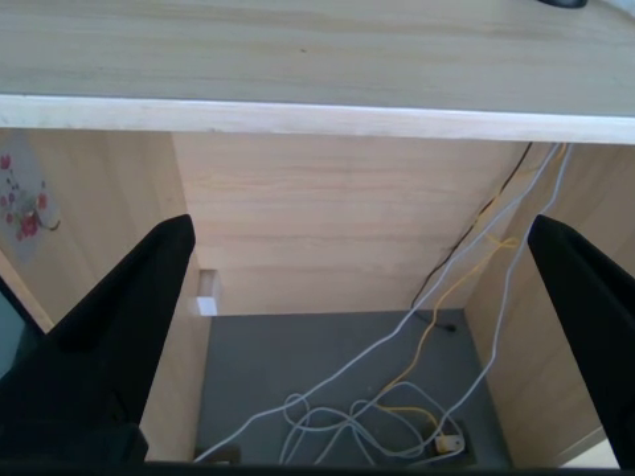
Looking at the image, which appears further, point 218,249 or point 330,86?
point 218,249

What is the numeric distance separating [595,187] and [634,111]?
63.7cm

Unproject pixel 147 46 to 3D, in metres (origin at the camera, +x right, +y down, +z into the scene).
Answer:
(-0.102, -0.116, 0.274)

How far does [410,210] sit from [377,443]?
0.582m

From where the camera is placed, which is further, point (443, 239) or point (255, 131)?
point (443, 239)

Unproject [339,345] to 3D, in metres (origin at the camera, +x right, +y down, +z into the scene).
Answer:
(0.069, 0.309, 1.241)

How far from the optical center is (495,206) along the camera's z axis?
3.340 ft

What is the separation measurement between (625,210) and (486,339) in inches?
22.56

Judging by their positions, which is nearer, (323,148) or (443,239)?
(323,148)

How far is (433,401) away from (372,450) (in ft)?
0.691

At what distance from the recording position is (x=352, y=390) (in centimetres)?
116.2

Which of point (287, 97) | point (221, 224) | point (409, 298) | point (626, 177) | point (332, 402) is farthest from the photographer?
point (409, 298)

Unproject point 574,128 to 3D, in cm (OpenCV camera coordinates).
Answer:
(14.9, -6.3, 24.7)

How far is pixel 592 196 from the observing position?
81.0 centimetres

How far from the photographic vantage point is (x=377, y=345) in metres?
1.245

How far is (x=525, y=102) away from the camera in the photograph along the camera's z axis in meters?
0.254

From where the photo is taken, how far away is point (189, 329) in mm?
1016

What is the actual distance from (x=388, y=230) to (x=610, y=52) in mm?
757

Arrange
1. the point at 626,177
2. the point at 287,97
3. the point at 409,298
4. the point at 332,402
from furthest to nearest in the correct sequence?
the point at 409,298 → the point at 332,402 → the point at 626,177 → the point at 287,97

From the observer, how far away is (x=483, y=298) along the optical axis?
1207mm

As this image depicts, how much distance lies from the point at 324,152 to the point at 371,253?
33.7 cm

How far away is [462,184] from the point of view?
97.8cm

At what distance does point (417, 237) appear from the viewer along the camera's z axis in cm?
109.5
